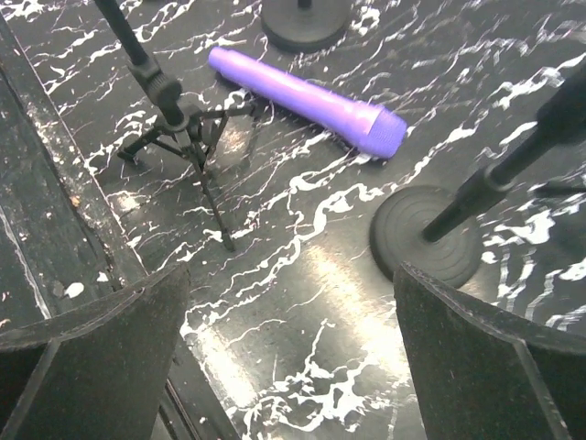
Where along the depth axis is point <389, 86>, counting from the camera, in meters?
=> I'd estimate 0.413 m.
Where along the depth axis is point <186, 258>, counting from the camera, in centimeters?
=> About 36.0 cm.
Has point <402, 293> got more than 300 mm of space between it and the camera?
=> no
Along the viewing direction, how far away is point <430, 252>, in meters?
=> Around 0.337 m.
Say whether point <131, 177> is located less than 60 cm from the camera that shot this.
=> yes
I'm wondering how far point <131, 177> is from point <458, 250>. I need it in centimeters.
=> Somewhere around 34.4 cm.
